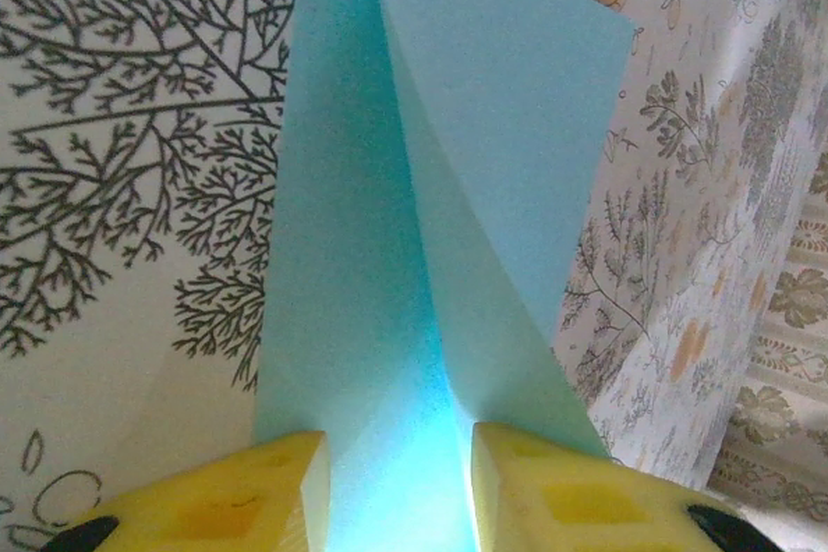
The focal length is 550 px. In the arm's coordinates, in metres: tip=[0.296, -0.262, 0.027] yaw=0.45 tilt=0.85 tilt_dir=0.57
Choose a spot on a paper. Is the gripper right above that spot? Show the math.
Paper: at (414, 197)
Going straight down, the gripper lands at: (355, 424)
Gap right in the image: about 0.016 m
Gap up in the image: about 0.041 m
Image right, in the arm's axes = (cos(yaw), sin(yaw)) = (cos(0.45), sin(0.45)) = (0.900, 0.435)
Image up, in the arm's axes = (-sin(yaw), cos(yaw)) = (-0.435, 0.900)
Move = gap right * image right + gap up * image up = 0.016 * (0.900, 0.435) + 0.041 * (-0.435, 0.900) = (-0.003, 0.044) m
Target = tip + move = (0.296, -0.262) + (-0.003, 0.044) = (0.293, -0.218) m
Distance to move = sqrt((-0.003)^2 + 0.044^2) = 0.044 m
Lined up (within 0.02 m)? 0.044 >= 0.02, so no
